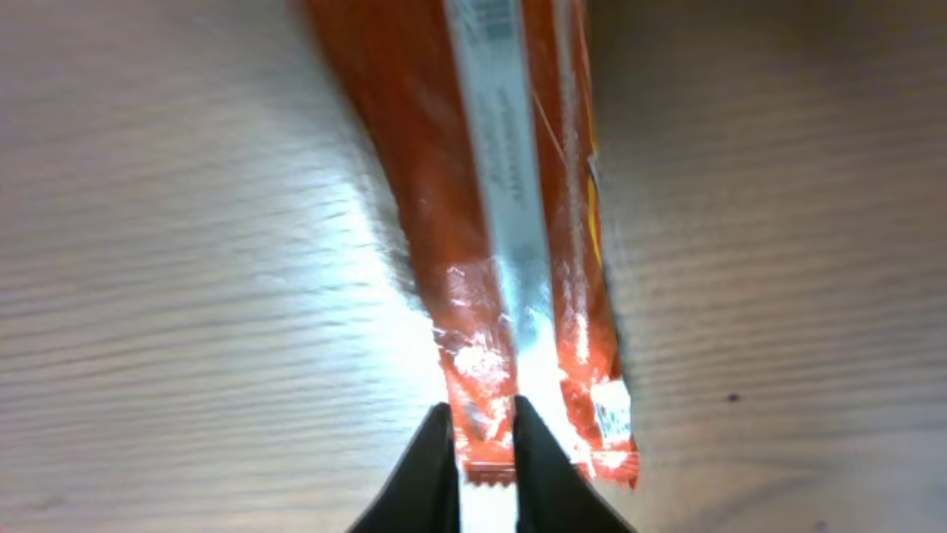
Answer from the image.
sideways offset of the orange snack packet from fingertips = 0.1 centimeters to the left
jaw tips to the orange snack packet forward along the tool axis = 1.1 centimeters
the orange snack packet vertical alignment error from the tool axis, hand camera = 6.7 centimeters up
